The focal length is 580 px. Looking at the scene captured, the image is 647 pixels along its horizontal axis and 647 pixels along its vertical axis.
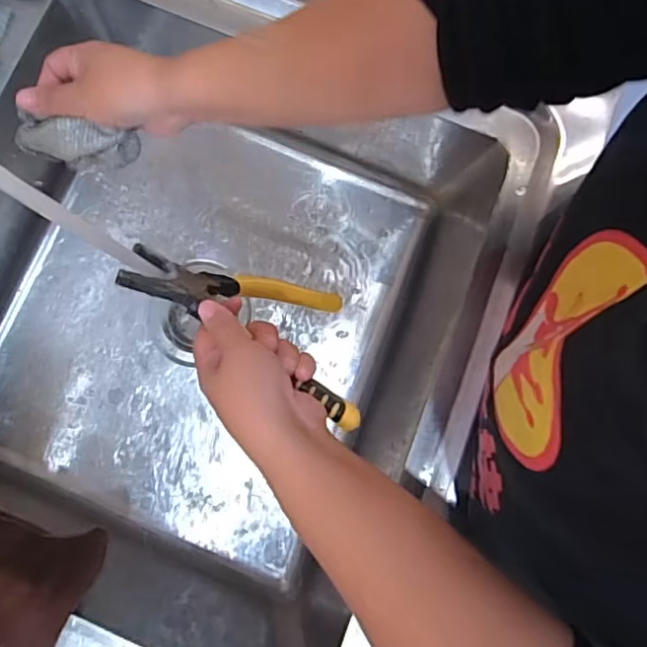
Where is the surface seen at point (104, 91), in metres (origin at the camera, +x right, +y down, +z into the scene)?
(-0.146, -0.155, 0.348)

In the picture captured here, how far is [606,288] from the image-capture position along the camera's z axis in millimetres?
267

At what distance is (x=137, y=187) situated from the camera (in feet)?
2.054

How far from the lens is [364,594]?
1.026ft

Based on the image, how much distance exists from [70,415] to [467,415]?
0.410 meters

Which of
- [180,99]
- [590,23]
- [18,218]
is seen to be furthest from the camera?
[18,218]

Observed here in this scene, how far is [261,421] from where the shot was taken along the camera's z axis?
1.123ft

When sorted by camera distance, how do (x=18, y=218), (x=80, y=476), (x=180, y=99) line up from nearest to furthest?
(x=180, y=99), (x=18, y=218), (x=80, y=476)

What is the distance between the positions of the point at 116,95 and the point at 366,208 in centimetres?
36.6

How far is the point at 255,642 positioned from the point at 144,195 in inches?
17.42

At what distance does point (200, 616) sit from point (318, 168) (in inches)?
17.81

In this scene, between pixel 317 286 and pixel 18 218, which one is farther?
pixel 317 286

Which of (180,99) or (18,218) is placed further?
(18,218)

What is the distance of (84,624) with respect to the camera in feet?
1.416

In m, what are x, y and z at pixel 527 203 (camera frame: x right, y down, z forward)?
(0.158, -0.101, 0.471)

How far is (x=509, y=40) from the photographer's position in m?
0.276

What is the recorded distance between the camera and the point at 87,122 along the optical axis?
0.368 meters

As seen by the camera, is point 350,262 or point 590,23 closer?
point 590,23

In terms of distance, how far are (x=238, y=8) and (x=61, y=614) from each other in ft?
1.610

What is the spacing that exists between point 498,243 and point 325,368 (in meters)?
0.249

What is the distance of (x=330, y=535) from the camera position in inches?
12.59

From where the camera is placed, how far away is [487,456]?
14.21 inches

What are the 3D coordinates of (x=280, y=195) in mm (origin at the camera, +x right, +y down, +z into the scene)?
(-53, -155, 656)
